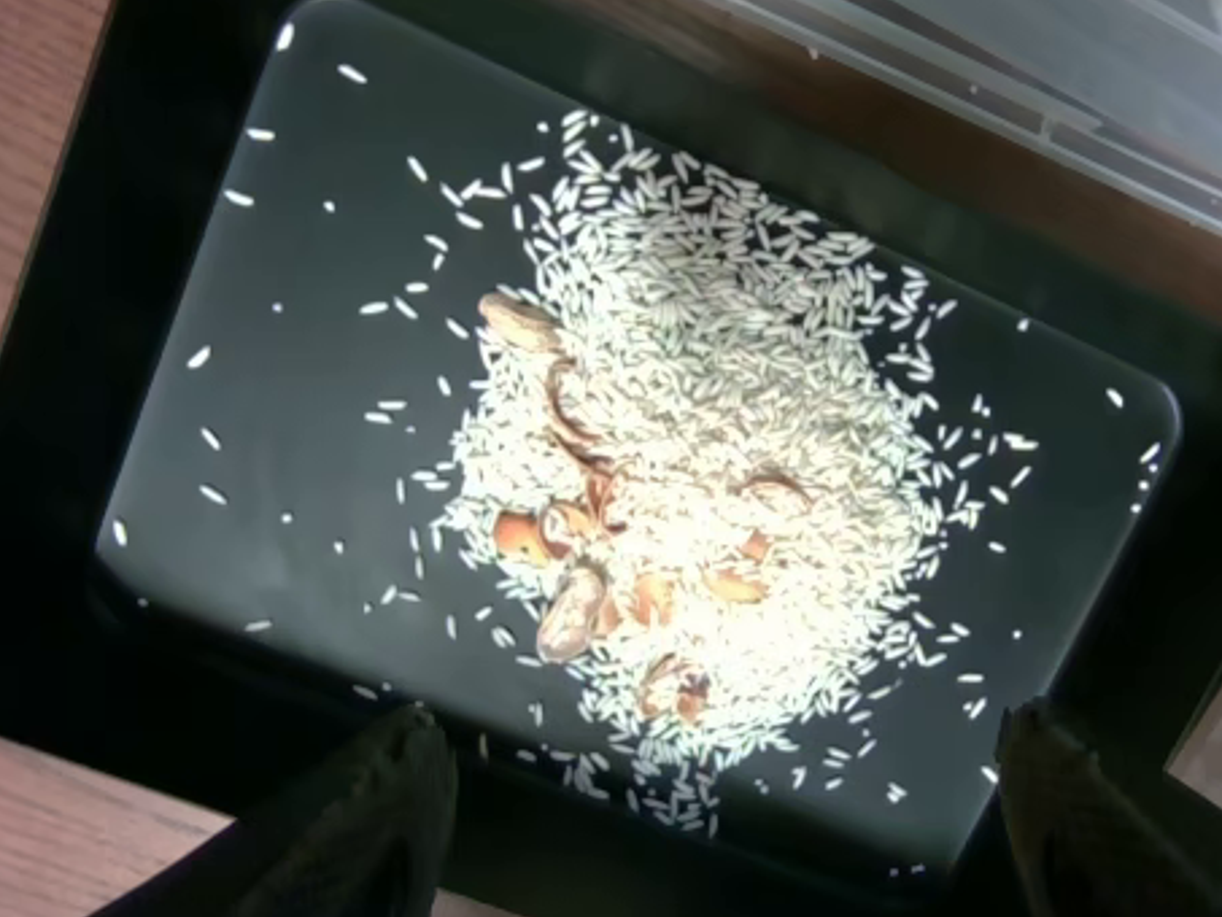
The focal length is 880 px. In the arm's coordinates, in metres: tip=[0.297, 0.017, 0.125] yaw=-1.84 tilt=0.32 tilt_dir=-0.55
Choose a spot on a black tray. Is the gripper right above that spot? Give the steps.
Black tray: at (198, 713)
Going straight down, the gripper lands at: (666, 501)
Gap right in the picture ~ -0.115 m
Gap up in the picture ~ -0.052 m
Picture right, in the arm's axes = (cos(yaw), sin(yaw)) = (cos(-1.84), sin(-1.84)) = (-0.266, -0.964)
Picture up, in the arm's axes = (-sin(yaw), cos(yaw)) = (0.964, -0.266)
Move = gap right * picture right + gap up * picture up = -0.115 * (-0.266, -0.964) + (-0.052) * (0.964, -0.266) = (-0.020, 0.125) m
Goal = tip + move = (0.297, 0.017) + (-0.020, 0.125) = (0.277, 0.142) m
Distance to move = sqrt((-0.020)**2 + 0.125**2) = 0.127 m
Lined up (within 0.02 m)? 0.127 >= 0.02, so no
